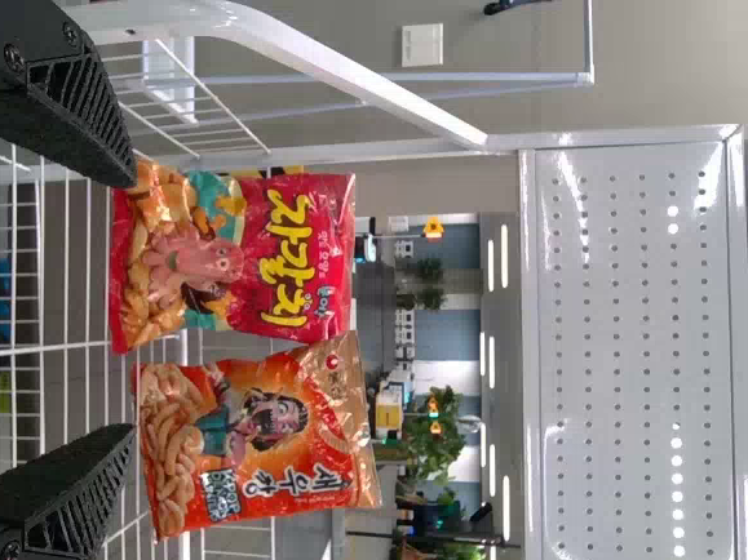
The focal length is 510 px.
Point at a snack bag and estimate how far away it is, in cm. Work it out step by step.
Location: (247, 439)
Edge pixels: (141, 451), (367, 418)
Size in pixels = sqrt((367 - 141)**2 + (451 - 418)**2) = 228 px
Real size ~ 20.8 cm
Distance = focal length * real size / size in pixels = 510 * 20.8 / 228 = 46.5 cm
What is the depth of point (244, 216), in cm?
43.7
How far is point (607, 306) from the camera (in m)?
0.459
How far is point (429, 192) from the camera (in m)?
1.770
